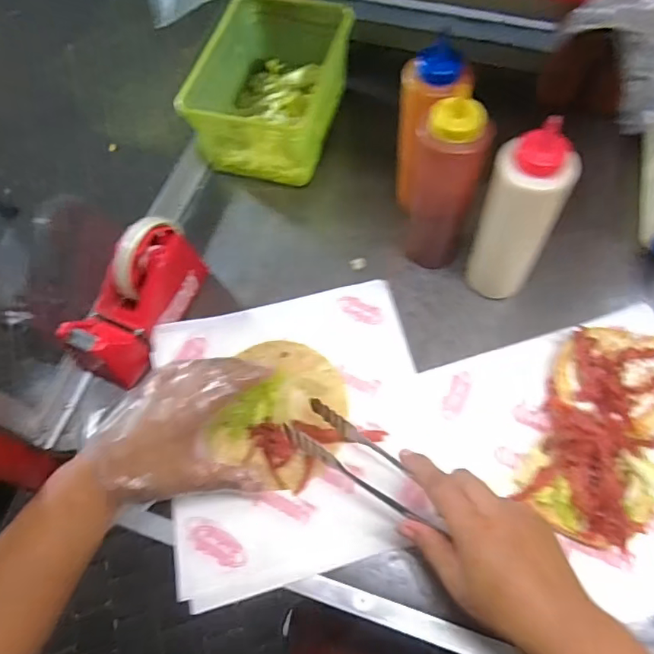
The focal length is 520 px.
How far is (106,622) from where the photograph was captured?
4.607 feet

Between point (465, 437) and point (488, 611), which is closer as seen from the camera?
point (488, 611)

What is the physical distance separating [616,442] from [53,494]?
47.4 centimetres

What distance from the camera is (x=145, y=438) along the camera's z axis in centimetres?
42.9

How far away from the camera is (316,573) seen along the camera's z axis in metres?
0.451

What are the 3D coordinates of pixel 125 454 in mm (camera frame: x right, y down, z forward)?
(-164, 104, 424)

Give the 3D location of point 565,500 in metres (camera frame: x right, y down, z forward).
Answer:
(0.201, 0.146, 0.431)

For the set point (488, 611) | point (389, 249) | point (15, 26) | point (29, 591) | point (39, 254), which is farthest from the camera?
point (39, 254)

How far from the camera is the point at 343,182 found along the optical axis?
25.79 inches

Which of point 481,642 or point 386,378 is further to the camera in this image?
point 386,378

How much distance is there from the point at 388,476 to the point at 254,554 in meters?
0.139

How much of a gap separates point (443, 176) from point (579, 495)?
11.70 inches

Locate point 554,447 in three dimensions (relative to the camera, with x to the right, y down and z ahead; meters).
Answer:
(0.203, 0.107, 0.455)

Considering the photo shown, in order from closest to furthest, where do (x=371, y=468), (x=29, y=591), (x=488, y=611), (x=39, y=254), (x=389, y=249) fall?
1. (x=488, y=611)
2. (x=29, y=591)
3. (x=371, y=468)
4. (x=389, y=249)
5. (x=39, y=254)

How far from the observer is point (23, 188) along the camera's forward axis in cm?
202.9

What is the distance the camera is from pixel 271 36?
2.261 feet

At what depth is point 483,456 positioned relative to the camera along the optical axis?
48.8 cm

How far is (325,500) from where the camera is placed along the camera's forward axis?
1.552 ft

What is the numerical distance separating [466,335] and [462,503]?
0.714 ft

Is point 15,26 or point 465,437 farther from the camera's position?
point 15,26

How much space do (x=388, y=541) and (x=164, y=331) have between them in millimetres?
302

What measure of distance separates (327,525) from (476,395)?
0.189 m

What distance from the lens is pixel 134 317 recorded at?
52.1cm
